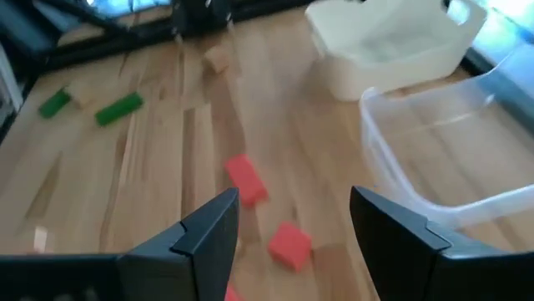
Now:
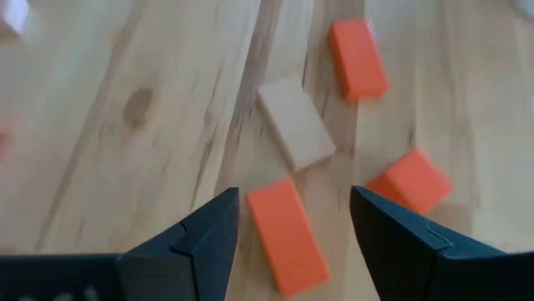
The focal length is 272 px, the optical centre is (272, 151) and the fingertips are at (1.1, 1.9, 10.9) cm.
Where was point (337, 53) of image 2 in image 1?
[231, 180]
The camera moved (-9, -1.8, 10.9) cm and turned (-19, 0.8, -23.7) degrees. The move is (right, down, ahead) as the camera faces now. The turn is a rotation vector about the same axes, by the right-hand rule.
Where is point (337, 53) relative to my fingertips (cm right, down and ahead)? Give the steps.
Same point in image 1: (231, 180)
Lens distortion: small
Without the rotation = (231, 180) rotated by (19, -0.8, 23.7) degrees = (236, 71)
Parallax in x = 236 - 337 = -101 px
Pixels from centre = 236 - 272 = -36 px
Depth = (focal length * move right - pixels from centre * move ahead) / parallax = (272 * (-9) - (-36) * 10.9) / (-101) = (-2448 - (-392.4)) / (-101) = -2055.6 / (-101) = 20.4 cm
Right of the camera = (x - centre x) * depth / focal length = (337 - 272) * 20.4 / 272 = 4.9 cm
Down from the camera = (y - centre y) * depth / focal length = (53 - 151) * 20.4 / 272 = -7.3 cm
From the fingertips = (right, down, depth) - fingertips = (4.9, -7.3, 20.4) - (1.1, 1.9, 10.9) = (3.8, -9.2, 9.5) cm
Between the fingers? no
